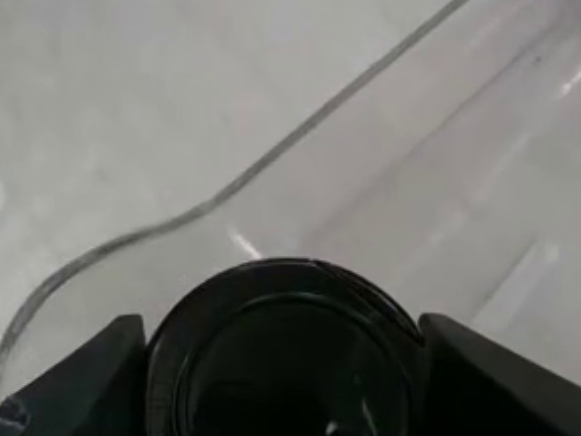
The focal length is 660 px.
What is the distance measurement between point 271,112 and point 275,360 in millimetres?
149

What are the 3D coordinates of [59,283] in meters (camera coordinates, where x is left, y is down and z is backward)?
(0.075, 0.021, -0.208)

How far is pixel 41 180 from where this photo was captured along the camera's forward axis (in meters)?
0.22

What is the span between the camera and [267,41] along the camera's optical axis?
24.0 centimetres

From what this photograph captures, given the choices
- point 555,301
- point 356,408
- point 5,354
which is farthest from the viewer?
point 555,301

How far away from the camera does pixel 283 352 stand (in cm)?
9.4

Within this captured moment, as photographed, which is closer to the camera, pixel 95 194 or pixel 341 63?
pixel 95 194

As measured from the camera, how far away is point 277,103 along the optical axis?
23.3 cm

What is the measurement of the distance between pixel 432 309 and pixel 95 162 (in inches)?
4.78

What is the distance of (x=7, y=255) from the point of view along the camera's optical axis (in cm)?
20.9

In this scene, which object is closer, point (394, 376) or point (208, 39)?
point (394, 376)

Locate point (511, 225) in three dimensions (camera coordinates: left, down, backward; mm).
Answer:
(-73, 3, -227)

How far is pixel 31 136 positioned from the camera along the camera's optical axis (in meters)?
0.22

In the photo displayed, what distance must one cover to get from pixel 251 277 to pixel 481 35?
183 millimetres

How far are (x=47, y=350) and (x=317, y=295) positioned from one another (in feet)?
0.44

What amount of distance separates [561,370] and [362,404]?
144 millimetres

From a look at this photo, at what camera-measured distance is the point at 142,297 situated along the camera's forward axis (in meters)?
0.21

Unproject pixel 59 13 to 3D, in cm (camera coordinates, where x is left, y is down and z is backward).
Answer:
(8.4, -7.4, -23.6)

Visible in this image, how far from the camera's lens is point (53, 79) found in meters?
0.23

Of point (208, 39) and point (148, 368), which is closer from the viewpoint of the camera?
point (148, 368)

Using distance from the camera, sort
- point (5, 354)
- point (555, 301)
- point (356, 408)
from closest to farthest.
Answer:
1. point (356, 408)
2. point (5, 354)
3. point (555, 301)

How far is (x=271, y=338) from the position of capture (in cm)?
9.5
